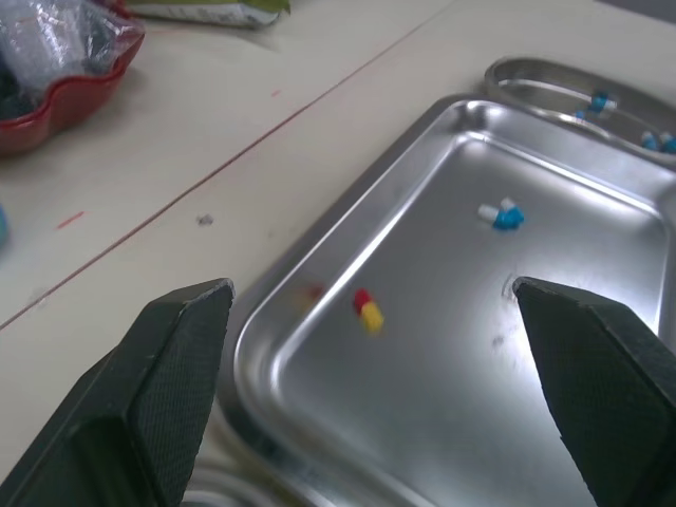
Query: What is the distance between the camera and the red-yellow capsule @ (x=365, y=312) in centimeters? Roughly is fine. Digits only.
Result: 21
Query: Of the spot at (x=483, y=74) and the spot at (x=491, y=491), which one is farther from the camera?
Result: spot at (x=483, y=74)
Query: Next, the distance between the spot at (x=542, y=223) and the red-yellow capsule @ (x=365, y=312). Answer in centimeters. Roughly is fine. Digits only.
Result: 14
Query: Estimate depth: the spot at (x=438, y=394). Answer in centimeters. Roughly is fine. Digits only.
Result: 19
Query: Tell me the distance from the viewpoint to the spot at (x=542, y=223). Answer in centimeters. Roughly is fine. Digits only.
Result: 27
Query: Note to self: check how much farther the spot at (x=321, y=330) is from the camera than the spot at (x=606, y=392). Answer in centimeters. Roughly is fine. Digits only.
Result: 13
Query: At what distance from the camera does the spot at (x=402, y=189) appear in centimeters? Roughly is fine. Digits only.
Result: 27
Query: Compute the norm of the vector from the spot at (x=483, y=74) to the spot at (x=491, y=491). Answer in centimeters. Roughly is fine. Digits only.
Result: 36
